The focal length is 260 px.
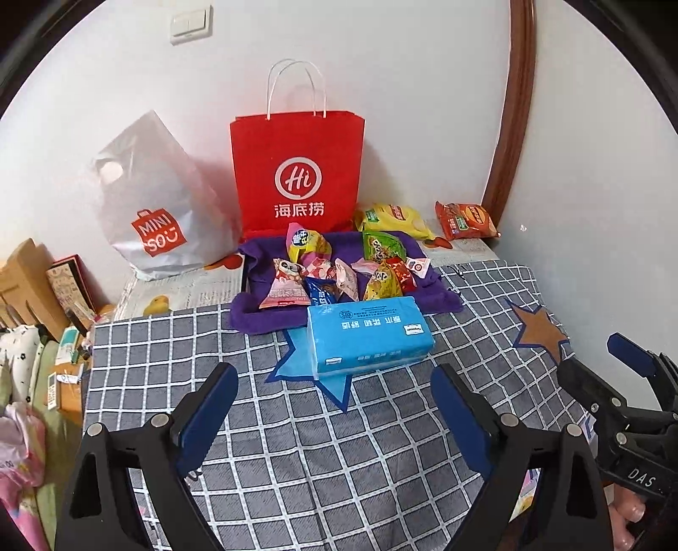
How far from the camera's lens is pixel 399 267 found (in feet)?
1.455

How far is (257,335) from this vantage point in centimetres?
37.5

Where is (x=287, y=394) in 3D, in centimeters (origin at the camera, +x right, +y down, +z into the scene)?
(-5.9, 12.7, 31.3)

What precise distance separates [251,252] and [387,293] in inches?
10.04

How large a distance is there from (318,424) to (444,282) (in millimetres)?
355

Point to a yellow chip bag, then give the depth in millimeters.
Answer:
[392,218], 571 millimeters

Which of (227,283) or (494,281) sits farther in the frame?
(494,281)

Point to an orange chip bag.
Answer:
[466, 221]

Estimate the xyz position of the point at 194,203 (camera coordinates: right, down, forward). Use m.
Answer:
(-0.239, -0.157, 0.383)

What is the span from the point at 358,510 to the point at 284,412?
0.152m

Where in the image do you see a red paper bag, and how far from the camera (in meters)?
[297, 170], 0.424 meters

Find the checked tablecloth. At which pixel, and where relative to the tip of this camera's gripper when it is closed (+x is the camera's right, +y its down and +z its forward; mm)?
(339, 445), offset (7, 140, 137)

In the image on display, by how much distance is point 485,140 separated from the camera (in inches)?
21.46

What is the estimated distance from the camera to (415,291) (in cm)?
45.6

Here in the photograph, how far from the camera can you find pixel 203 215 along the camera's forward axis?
0.411 metres

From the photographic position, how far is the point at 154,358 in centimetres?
32.3

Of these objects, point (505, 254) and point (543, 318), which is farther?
point (505, 254)

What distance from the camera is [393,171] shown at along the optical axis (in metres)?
0.581

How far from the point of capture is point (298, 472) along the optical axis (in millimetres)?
239

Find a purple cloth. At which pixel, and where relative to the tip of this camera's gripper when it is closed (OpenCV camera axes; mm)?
[441, 297], offset (177, -31, 274)

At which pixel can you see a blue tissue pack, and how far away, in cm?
[369,335], 31.7 cm

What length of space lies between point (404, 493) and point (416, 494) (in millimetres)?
16

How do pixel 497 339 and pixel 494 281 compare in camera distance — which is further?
pixel 494 281
